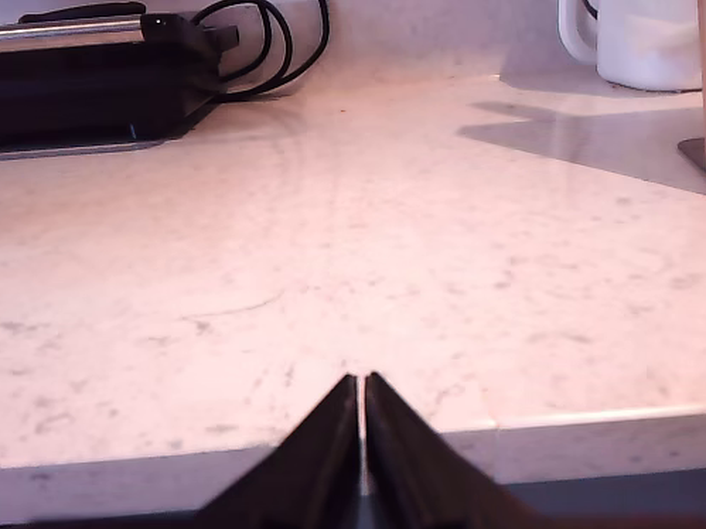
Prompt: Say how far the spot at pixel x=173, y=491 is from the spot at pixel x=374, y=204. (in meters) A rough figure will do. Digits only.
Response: 0.19

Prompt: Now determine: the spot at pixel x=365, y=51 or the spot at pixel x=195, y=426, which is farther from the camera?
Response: spot at pixel x=365, y=51

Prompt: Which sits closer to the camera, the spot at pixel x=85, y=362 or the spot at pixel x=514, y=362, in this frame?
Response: spot at pixel x=514, y=362

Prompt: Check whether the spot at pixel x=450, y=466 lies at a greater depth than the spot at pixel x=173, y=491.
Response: Nope

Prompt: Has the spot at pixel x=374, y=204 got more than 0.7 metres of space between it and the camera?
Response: Nope

